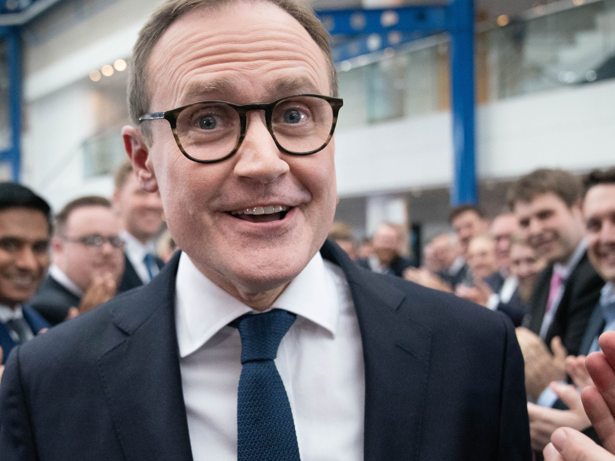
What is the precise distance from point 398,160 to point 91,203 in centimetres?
674

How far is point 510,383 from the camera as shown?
129cm

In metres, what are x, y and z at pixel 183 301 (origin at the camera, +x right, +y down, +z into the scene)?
(-0.27, 0.15, 1.33)

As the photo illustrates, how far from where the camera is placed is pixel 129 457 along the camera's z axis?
1108mm

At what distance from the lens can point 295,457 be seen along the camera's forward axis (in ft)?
3.67

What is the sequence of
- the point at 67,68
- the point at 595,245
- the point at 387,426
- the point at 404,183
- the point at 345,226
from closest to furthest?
the point at 387,426 → the point at 595,245 → the point at 345,226 → the point at 404,183 → the point at 67,68

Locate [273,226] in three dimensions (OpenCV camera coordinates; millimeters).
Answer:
(-65, -6, 1190)

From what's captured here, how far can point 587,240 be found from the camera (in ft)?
9.46

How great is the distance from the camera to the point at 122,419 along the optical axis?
1.15 metres

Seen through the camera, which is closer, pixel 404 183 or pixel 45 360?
pixel 45 360

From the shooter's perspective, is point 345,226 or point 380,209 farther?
point 380,209

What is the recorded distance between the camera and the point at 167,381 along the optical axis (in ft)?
3.86

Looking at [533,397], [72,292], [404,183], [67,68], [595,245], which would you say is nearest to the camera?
[533,397]

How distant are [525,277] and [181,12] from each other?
141 inches

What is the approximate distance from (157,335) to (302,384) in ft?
1.01

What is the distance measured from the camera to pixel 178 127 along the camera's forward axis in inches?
47.2

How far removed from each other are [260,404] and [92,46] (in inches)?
586

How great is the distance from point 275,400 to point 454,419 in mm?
339

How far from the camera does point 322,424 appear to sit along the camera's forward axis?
123 cm

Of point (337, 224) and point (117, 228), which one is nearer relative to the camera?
point (117, 228)

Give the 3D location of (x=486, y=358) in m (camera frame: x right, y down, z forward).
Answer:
(0.35, 0.26, 1.29)

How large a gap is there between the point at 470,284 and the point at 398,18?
4.05m

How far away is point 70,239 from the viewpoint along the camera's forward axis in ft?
11.8
